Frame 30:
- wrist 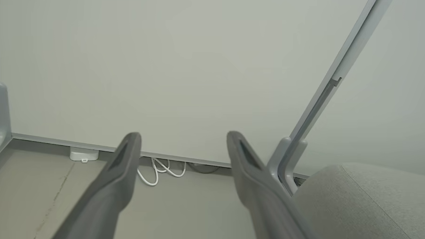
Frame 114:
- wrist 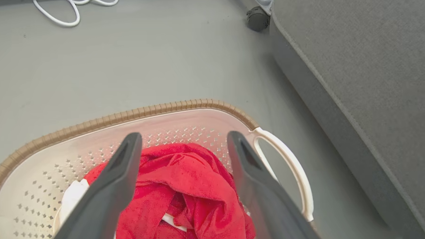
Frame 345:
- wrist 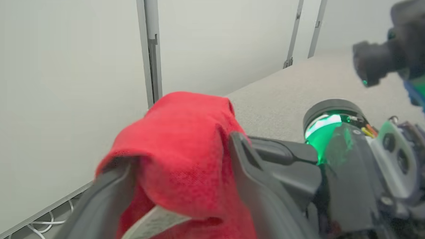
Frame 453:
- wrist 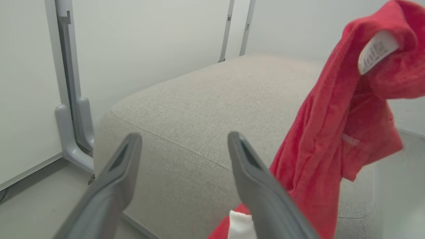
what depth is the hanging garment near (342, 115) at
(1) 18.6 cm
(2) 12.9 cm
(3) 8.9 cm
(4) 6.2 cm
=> (1) 18.6 cm
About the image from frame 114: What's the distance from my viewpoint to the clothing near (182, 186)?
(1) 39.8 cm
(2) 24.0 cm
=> (2) 24.0 cm
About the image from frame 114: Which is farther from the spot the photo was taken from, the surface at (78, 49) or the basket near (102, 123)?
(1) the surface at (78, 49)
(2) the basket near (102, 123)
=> (1) the surface at (78, 49)
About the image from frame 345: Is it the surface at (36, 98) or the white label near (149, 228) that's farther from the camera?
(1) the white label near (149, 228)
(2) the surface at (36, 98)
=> (2) the surface at (36, 98)
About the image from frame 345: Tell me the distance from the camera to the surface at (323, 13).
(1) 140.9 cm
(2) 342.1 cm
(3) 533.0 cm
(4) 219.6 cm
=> (1) 140.9 cm
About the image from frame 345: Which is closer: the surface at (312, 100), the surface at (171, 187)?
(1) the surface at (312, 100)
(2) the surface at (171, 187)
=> (2) the surface at (171, 187)
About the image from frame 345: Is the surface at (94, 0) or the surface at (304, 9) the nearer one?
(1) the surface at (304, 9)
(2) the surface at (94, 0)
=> (2) the surface at (94, 0)
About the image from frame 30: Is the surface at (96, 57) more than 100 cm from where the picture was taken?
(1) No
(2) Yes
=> (1) No
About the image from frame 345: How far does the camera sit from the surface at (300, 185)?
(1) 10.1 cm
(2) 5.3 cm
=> (1) 10.1 cm
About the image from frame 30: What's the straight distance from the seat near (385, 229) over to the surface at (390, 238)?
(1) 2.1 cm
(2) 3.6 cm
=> (1) 2.1 cm
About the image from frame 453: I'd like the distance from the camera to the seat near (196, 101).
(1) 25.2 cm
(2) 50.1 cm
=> (2) 50.1 cm
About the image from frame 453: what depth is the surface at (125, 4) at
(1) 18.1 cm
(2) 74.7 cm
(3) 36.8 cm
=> (2) 74.7 cm
